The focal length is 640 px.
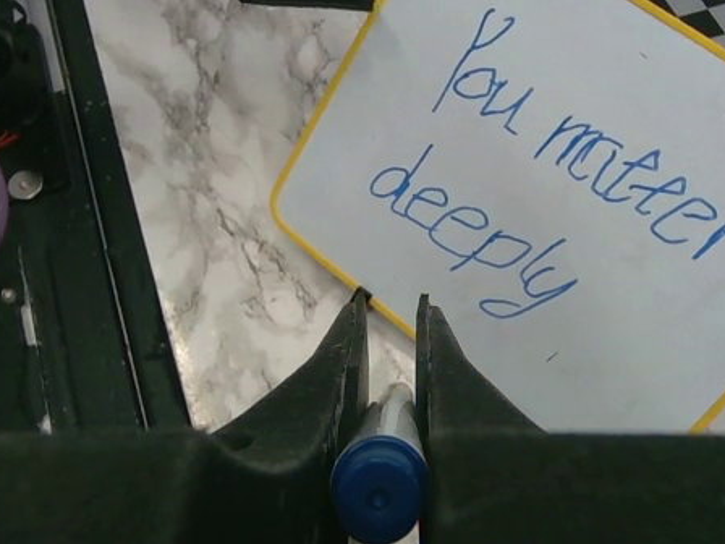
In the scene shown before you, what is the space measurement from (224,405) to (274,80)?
0.31 m

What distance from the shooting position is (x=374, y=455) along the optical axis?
6.8cm

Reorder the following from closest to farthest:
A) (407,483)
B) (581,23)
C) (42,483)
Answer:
(42,483) → (407,483) → (581,23)

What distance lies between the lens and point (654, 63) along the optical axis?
1.205 feet

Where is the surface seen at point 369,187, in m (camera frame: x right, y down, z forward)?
(0.006, -0.063, 0.472)

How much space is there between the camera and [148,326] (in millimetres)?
530

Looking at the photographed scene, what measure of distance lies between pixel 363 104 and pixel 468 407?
39.9cm

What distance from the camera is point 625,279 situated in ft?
1.31

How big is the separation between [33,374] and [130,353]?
7.2cm

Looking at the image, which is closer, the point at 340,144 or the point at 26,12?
the point at 340,144

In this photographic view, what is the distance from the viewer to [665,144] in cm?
37.3

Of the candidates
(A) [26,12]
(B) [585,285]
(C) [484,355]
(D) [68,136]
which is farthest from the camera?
(A) [26,12]

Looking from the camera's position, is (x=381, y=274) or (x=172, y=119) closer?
(x=381, y=274)

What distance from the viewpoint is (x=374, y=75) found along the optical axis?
45.1 cm

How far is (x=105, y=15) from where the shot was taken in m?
0.66

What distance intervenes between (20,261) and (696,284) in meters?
0.52

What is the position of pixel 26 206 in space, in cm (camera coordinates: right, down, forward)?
(-28.9, -5.8, 57.4)

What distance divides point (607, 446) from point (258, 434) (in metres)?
0.05

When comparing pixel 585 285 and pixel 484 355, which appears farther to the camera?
pixel 484 355

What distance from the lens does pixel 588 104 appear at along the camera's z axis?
389mm

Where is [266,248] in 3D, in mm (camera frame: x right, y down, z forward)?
(-80, -20, 548)

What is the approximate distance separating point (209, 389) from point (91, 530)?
1.598 ft

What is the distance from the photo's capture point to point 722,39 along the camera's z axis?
58.4cm
